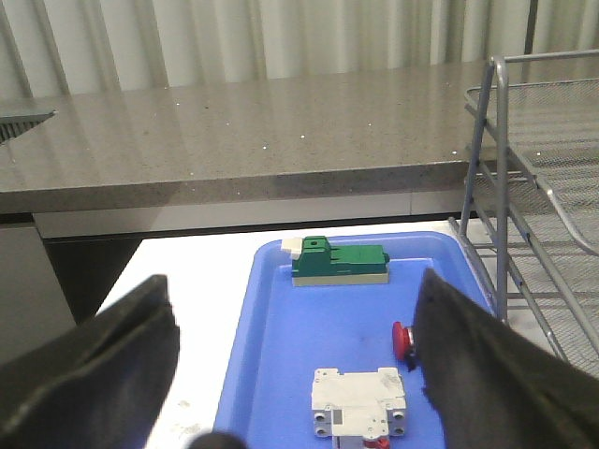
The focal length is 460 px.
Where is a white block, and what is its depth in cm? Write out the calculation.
Location: (359, 400)
Edges: (312, 409), (406, 407)
Size in the image = sqrt((406 - 312)**2 + (409 - 407)**2) = 94 px
Physical size ~ 7.6 cm
Distance from the camera = focal length * physical size / size in the image = 460 * 7.6 / 94 = 37.2 cm
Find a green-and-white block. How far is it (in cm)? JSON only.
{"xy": [340, 264], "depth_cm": 56.0}
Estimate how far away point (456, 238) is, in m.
0.635
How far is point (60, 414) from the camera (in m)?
0.066
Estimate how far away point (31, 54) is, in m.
1.242
